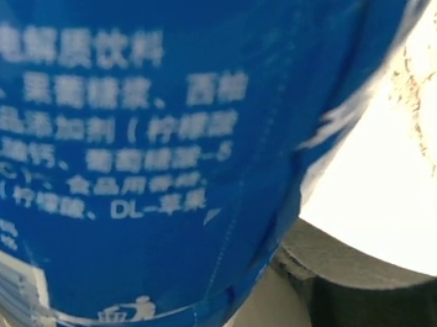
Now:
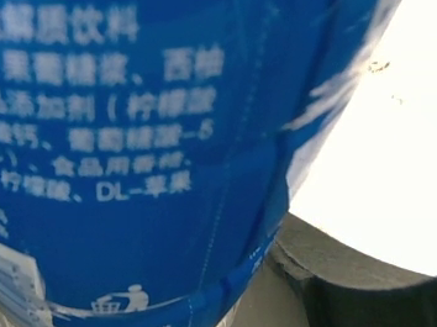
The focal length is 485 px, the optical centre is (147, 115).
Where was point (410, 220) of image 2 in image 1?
[382, 219]
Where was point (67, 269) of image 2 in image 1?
on the gripper
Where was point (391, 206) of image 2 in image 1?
[362, 211]
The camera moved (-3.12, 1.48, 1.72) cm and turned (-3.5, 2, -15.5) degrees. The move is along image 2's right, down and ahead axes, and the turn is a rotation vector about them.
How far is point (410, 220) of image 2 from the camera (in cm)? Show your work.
In image 1: (382, 219)
Lens distortion: small
Corrected for the turn = (382, 219) rotated by (3.5, -2, 15.5) degrees = (327, 242)
Disparity in x = 327 - 410 = -83 px
Pixels from centre = 327 - 147 = 180 px
Depth = (focal length * move right - pixels from centre * move ahead) / disparity = (485 * (-3.12) - 180 * 1.72) / (-83) = (-1513.2 - 309.6) / (-83) = -1822.8 / (-83) = 22.0 cm
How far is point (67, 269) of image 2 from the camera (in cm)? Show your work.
In image 1: it moves with the camera, so can't triangulate
Depth by eye ≈ 6.3 cm
